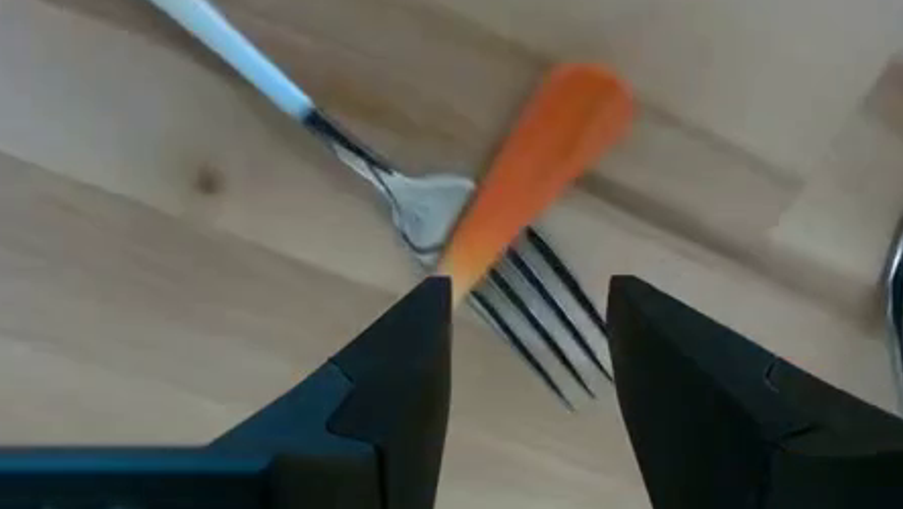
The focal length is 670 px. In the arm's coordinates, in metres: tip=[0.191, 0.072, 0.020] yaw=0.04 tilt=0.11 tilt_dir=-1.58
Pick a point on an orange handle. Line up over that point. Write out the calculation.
Orange handle: pixel (527, 172)
Where the gripper would land: (535, 221)
Offset right in the image ~ -0.002 m
Offset up in the image ~ 0.010 m
Image right, in the arm's axes = (cos(yaw), sin(yaw)) = (cos(0.04), sin(0.04)) = (0.999, 0.040)
Image up, in the arm's axes = (-sin(yaw), cos(yaw)) = (-0.040, 0.999)
Move = offset right * image right + offset up * image up = -0.002 * (0.999, 0.040) + 0.010 * (-0.040, 0.999) = (-0.002, 0.010) m
New position = tip + move = (0.191, 0.072) + (-0.002, 0.010) = (0.189, 0.082) m
Distance to move = sqrt((-0.002)**2 + 0.010**2) = 0.010 m
Lined up before moving (within 0.02 m)? 0.010 < 0.02, so yes
